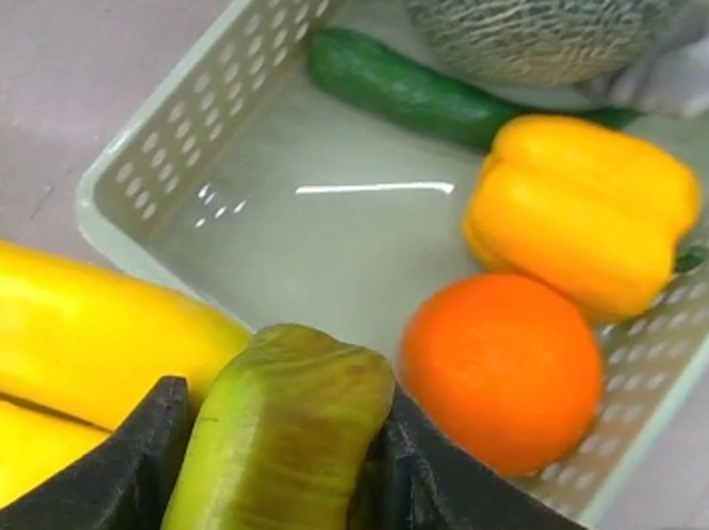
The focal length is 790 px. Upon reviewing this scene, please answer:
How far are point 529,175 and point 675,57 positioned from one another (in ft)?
0.30

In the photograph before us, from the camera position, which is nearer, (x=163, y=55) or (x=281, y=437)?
(x=281, y=437)

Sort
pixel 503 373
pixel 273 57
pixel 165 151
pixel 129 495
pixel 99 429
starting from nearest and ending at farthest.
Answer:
pixel 129 495, pixel 99 429, pixel 503 373, pixel 165 151, pixel 273 57

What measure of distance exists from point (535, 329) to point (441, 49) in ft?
0.39

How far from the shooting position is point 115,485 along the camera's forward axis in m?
0.09

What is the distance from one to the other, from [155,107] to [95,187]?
35 millimetres

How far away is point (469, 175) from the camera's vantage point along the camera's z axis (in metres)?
0.37

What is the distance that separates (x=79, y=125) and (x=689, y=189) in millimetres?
259

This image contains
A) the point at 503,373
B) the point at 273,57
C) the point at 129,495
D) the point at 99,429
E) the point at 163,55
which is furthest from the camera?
the point at 163,55

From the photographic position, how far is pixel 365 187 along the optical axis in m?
0.36

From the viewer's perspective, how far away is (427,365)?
0.29m

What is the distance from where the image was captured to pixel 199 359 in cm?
15.7

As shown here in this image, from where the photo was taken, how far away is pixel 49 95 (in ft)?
1.17

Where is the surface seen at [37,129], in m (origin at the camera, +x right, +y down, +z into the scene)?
(-0.146, -0.063, 0.354)

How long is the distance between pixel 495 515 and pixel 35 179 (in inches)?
12.47

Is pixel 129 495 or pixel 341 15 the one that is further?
pixel 341 15

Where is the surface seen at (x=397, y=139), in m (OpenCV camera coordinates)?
(0.019, -0.057, 0.366)

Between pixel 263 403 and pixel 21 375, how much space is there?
0.261 ft

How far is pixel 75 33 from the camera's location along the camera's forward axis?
0.36m

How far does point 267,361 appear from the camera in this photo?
0.369 ft

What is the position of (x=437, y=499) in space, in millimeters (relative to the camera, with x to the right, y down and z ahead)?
(9, 27, 88)

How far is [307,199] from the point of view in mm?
357
